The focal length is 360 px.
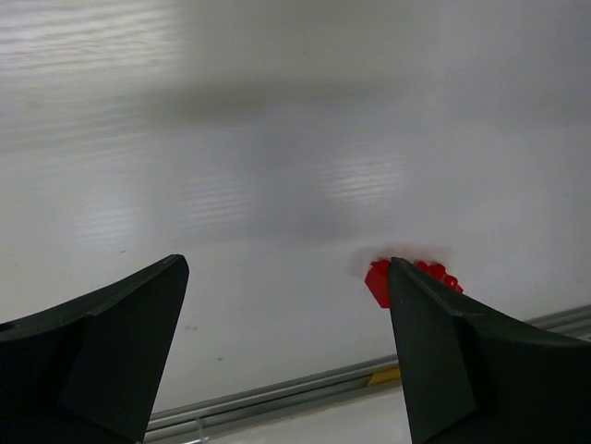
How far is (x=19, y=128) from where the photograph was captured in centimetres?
18.0

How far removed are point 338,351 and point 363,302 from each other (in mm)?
54

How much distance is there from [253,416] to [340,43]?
312mm

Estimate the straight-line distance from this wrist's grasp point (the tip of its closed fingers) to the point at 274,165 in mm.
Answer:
89

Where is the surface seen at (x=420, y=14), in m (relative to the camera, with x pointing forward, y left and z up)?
(0.198, -0.069, 0.116)

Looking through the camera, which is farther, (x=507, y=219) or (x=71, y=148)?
(x=507, y=219)

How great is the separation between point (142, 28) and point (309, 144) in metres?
0.10

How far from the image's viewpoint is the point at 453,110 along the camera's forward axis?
230 mm

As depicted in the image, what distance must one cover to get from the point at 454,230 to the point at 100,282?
0.25 meters

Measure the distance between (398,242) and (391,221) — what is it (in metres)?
0.02

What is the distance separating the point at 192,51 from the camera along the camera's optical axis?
18.2cm

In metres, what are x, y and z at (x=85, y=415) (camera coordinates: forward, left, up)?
(0.083, 0.049, -0.044)

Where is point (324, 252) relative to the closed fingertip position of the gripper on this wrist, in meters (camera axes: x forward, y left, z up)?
(0.110, -0.027, -0.003)

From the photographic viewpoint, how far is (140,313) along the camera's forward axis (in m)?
0.11

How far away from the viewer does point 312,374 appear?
31.9 centimetres

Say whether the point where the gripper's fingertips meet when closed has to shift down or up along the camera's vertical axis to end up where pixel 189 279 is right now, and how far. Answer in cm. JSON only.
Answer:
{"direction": "down", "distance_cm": 2.0}

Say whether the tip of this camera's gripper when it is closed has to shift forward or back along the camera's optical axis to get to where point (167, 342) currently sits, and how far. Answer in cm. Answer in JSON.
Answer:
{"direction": "back", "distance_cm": 1.9}

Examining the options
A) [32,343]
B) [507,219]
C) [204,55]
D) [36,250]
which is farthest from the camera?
[507,219]

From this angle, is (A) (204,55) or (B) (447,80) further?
(B) (447,80)

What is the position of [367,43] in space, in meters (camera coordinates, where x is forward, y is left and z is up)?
(0.199, -0.040, 0.100)

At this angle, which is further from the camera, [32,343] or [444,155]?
[444,155]

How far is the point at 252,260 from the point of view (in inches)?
9.78

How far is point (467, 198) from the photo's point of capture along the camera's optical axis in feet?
0.87

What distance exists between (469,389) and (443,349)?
14mm

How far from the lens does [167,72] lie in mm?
183

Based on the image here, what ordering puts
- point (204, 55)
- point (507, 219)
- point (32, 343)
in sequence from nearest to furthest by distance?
point (32, 343) → point (204, 55) → point (507, 219)

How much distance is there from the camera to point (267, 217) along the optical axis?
23.6cm
